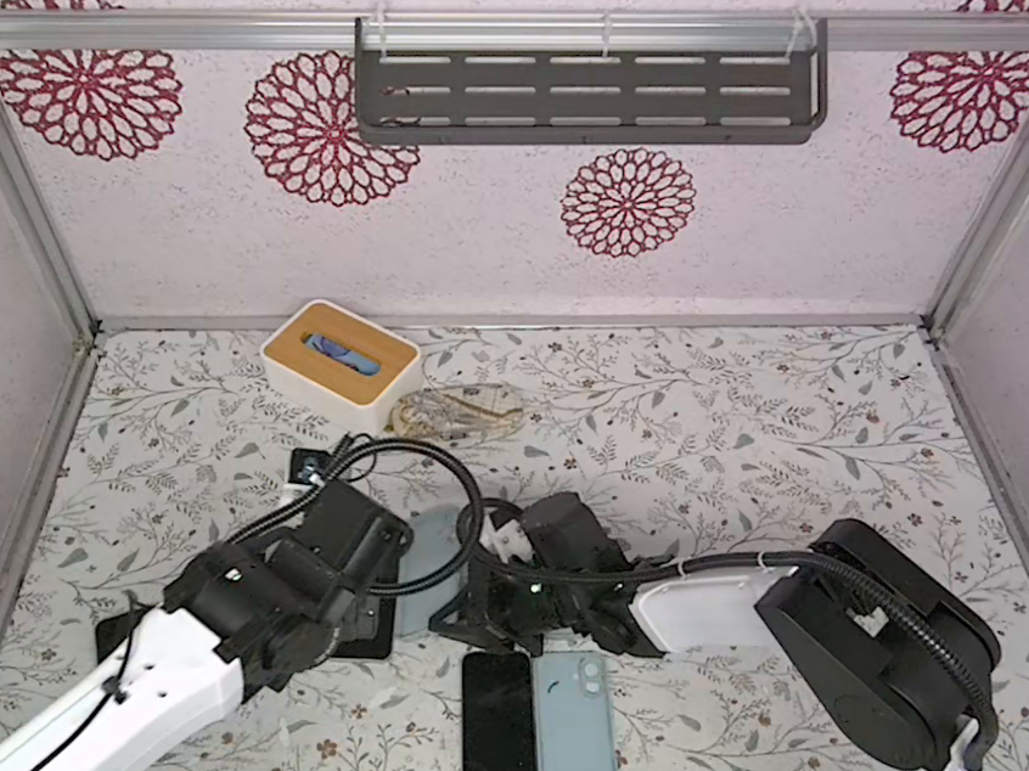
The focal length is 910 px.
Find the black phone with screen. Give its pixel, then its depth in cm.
(502, 737), 87.1 cm
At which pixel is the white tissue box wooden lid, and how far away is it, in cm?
(326, 361), 112.0 cm
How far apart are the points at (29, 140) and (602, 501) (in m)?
0.789
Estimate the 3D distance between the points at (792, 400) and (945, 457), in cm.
19.0
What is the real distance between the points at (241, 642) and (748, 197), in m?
0.882
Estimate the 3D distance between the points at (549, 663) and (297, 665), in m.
0.421
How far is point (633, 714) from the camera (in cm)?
89.9
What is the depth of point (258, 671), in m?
0.538
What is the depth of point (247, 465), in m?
1.095
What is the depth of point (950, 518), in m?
1.045
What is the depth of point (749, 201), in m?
1.146
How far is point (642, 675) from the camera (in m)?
0.924
